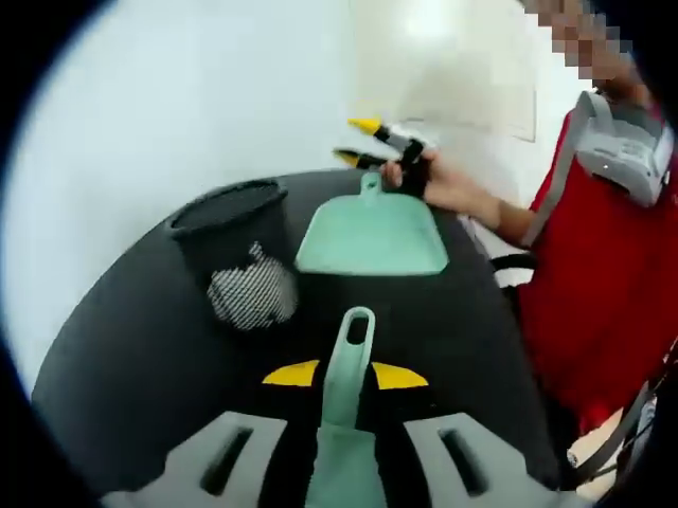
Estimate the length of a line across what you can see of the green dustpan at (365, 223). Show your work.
True span ≈ 17.0 cm
Opposite edges: (310, 223), (434, 223)
Span in pixels = 434 - 310 = 124 px
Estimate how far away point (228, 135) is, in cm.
58.8
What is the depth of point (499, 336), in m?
0.135
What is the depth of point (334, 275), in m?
0.215
